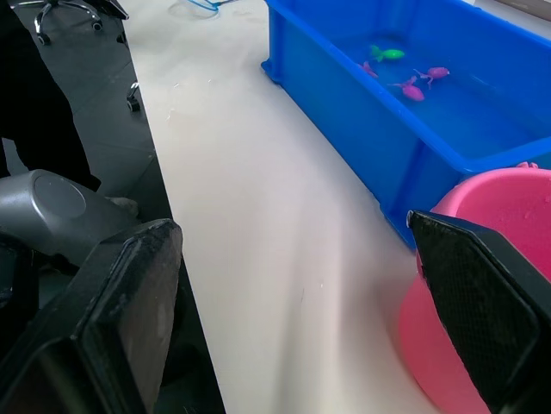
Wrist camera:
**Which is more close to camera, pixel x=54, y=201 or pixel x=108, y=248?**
Pixel x=108, y=248.

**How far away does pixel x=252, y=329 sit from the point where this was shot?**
Roughly 21.9 cm.

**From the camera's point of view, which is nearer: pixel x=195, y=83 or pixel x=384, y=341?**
Pixel x=384, y=341.

